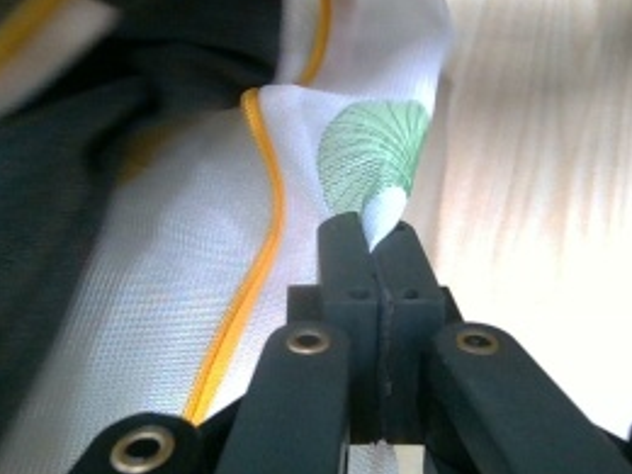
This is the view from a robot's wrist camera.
What's farther from the viewpoint: the surface at (x=224, y=159) or the surface at (x=540, y=88)?
=> Looking at the surface at (x=224, y=159) and the surface at (x=540, y=88), the one further back is the surface at (x=540, y=88).
Compare the depth of the surface at (x=336, y=273) and the surface at (x=200, y=154); which is closer to the camera?
=> The surface at (x=336, y=273) and the surface at (x=200, y=154) differ in depth, and the closer of them is the surface at (x=336, y=273).
How far does the surface at (x=528, y=271) sit from the surface at (x=295, y=161)?
=> The direct distance between the surface at (x=295, y=161) and the surface at (x=528, y=271) works out to 0.080 m.
Along the viewing direction, how far away is the surface at (x=254, y=156)?
=> In this image, the depth of the surface at (x=254, y=156) is roughly 0.170 m.
